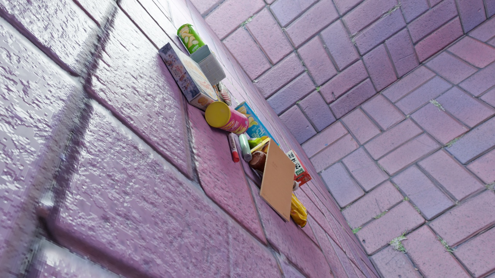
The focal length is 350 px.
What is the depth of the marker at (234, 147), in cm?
100.1
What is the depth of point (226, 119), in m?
1.00
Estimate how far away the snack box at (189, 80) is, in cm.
100.1
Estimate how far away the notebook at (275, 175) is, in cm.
105.9
